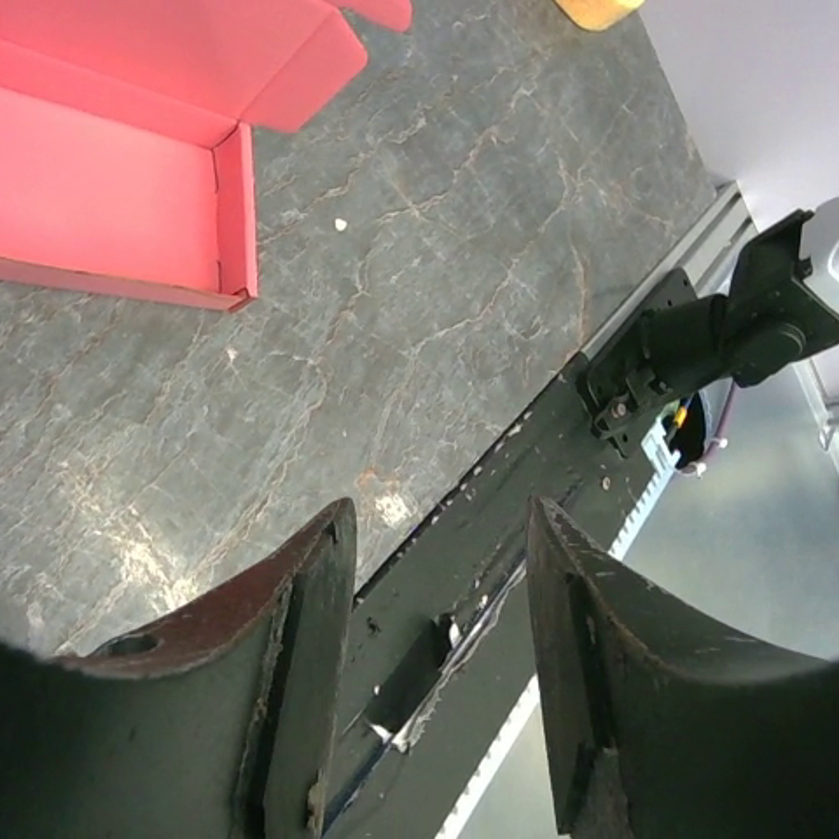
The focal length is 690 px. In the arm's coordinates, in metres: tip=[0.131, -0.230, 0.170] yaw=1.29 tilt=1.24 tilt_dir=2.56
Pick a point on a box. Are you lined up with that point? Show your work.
Box: at (65, 140)
Spot straight below the gripper: (166, 552)
Offset right in the image ≈ -0.058 m
Offset up in the image ≈ 0.156 m
Image right, in the arm's axes = (cos(yaw), sin(yaw)) = (cos(1.29), sin(1.29)) = (0.277, 0.961)
Image up, in the arm's axes = (-sin(yaw), cos(yaw)) = (-0.961, 0.277)
Move = offset right × image right + offset up × image up = -0.058 × (0.277, 0.961) + 0.156 × (-0.961, 0.277) = (-0.166, -0.013) m
Target = tip + move = (0.131, -0.230) + (-0.166, -0.013) = (-0.035, -0.243) m
Length of the move = √((-0.166)² + (-0.013)²) = 0.167 m
Lined up (within 0.02 m)? 0.167 ≥ 0.02, so no
